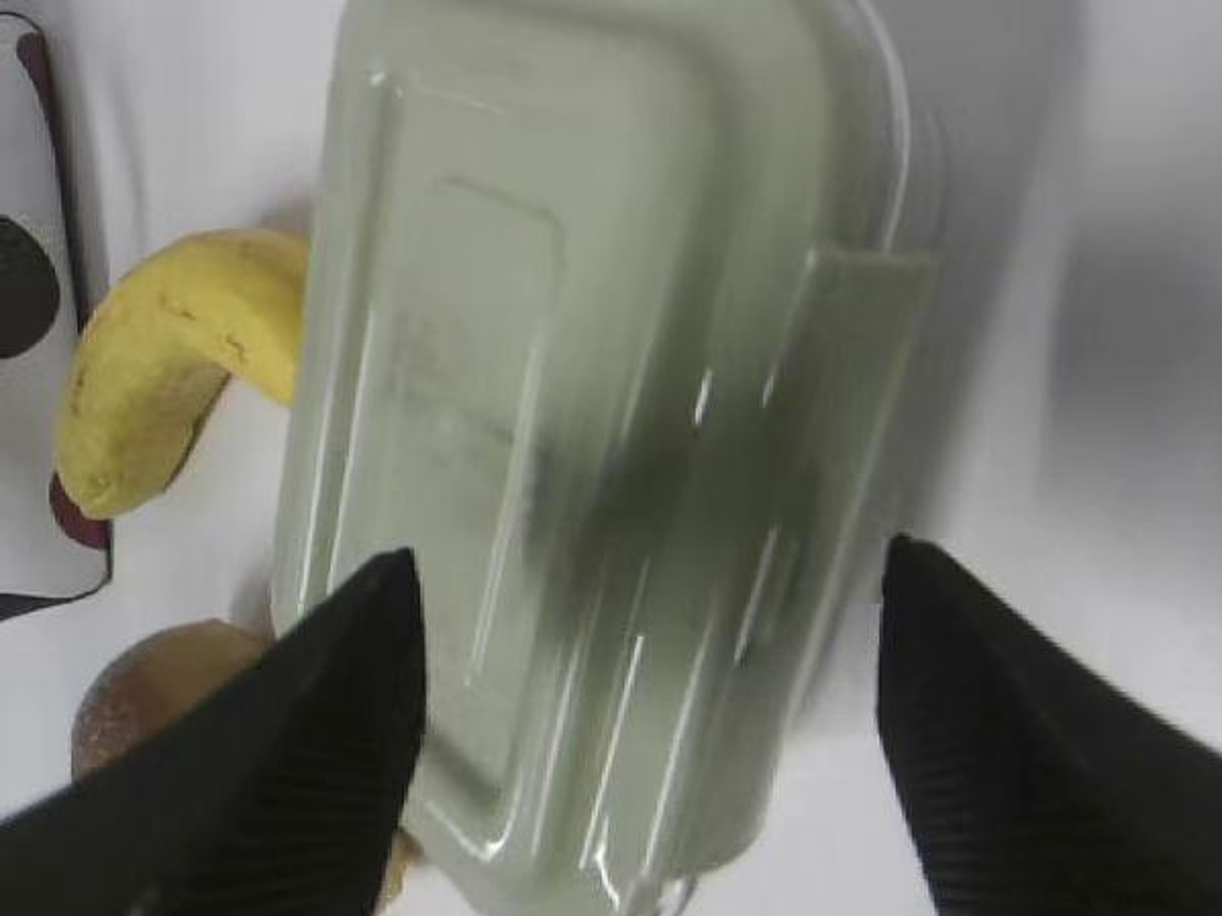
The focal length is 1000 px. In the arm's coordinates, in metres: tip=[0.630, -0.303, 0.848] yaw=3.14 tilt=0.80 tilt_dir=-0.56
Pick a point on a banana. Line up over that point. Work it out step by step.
Banana: pixel (207, 313)
Where the gripper would land: (654, 610)
Error right in the image ≈ -0.164 m
Error up in the image ≈ 0.043 m
Image right, in the arm's axes = (cos(yaw), sin(yaw)) = (cos(3.14), sin(3.14)) = (-1.000, 0.002)
Image up, in the arm's axes = (-sin(yaw), cos(yaw)) = (-0.002, -1.000)
Move = error right × image right + error up × image up = -0.164 × (-1.000, 0.002) + 0.043 × (-0.002, -1.000) = (0.164, -0.043) m
Goal = tip + move = (0.630, -0.303) + (0.164, -0.043) = (0.794, -0.346) m
Length of the move = √(0.164² + (-0.043)²) = 0.170 m
Lined up already (within 0.02 m)? 0.170 ≥ 0.02, so no
